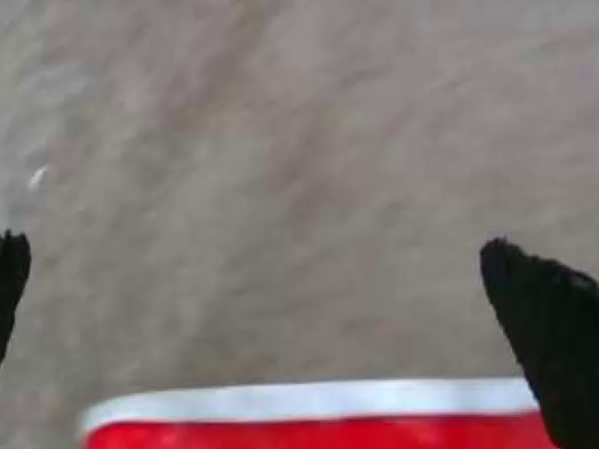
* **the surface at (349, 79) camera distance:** 216 millimetres
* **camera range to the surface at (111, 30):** 252 millimetres
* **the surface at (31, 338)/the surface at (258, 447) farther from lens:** the surface at (31, 338)
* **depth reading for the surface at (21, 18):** 269 millimetres
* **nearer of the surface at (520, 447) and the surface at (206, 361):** the surface at (520, 447)
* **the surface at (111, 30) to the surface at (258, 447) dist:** 171 millimetres
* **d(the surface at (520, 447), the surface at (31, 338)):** 163 millimetres
